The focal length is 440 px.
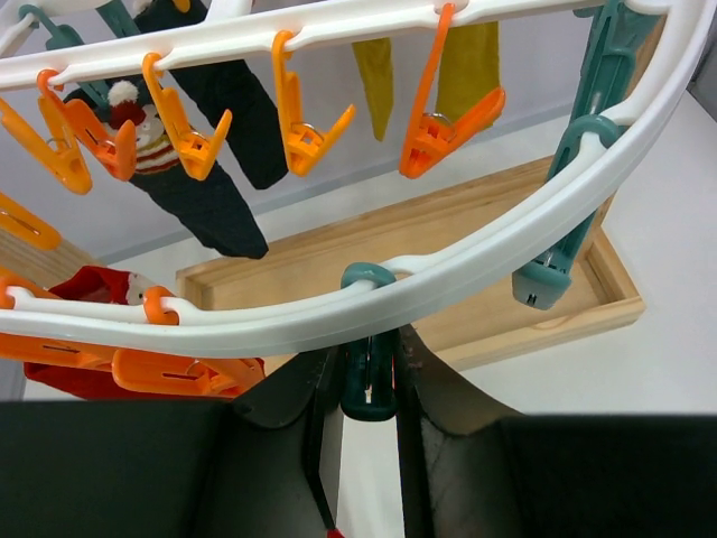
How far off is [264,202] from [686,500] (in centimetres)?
75.3

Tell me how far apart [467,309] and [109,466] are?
560mm

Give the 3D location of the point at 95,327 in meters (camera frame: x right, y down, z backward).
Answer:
(-0.073, 0.016, -0.118)

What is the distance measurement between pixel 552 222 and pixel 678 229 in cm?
59.4

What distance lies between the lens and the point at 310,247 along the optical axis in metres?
0.638

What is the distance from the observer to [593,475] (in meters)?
0.031

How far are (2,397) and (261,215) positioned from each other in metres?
0.509

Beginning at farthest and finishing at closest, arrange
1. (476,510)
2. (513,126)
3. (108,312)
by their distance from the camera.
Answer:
(513,126), (108,312), (476,510)

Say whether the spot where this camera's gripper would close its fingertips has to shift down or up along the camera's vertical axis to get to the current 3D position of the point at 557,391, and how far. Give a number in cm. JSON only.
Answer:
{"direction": "down", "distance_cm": 12.2}

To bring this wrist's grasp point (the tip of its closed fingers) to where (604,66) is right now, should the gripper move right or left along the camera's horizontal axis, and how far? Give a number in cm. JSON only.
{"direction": "right", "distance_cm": 6.6}

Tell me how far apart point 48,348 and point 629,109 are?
7.98 inches

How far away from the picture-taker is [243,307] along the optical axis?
0.657m

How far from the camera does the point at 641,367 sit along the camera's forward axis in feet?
1.622

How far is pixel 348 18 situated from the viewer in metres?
0.154

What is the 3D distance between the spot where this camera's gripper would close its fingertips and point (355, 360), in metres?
0.046

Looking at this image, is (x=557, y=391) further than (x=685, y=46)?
Yes

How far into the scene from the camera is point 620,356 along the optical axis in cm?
50.4

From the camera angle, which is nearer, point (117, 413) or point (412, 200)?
point (117, 413)

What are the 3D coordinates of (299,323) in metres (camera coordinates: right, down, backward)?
(-0.014, 0.012, -0.097)

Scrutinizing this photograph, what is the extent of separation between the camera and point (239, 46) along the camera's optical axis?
0.540 feet

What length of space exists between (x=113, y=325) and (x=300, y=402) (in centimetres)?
6.8

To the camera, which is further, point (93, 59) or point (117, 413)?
point (93, 59)

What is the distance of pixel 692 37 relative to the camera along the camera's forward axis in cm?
10.8

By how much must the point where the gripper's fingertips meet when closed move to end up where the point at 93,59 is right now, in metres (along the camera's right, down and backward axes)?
(-0.119, -0.111, -0.040)

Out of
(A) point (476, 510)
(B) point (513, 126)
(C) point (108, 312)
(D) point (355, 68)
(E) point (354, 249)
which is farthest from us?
(B) point (513, 126)

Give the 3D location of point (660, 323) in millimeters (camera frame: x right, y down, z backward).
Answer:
(350, 63, -511)

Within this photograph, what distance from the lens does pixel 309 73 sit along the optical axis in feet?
1.839
